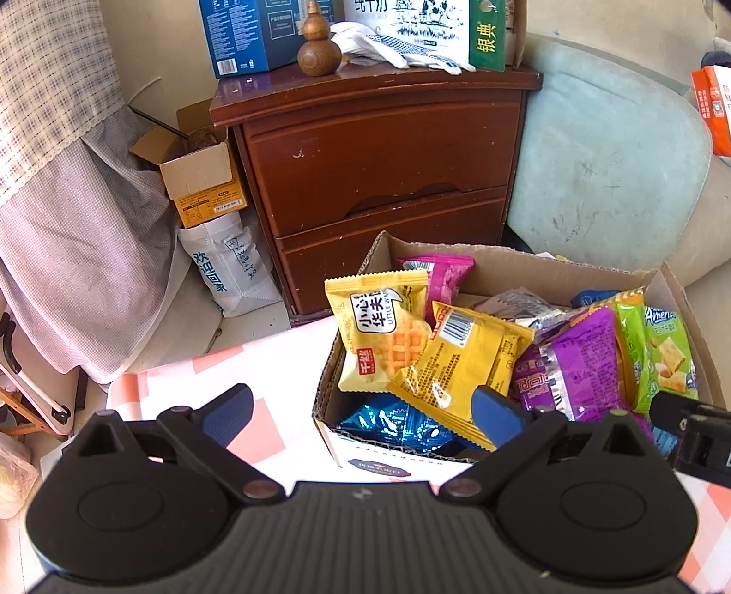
The distance between the lens and pixel <314, 438> is 9.7 in.
Seen from the camera, pixel <249, 249> lies at a depth of 25.4 in.
In the depth comparison of pixel <420, 51> and pixel <525, 250>, the closer one is pixel <420, 51>.
The camera is separated from pixel <332, 119> by 15.6 in.
The distance from the camera to pixel <200, 93> comes out to 24.3 in.
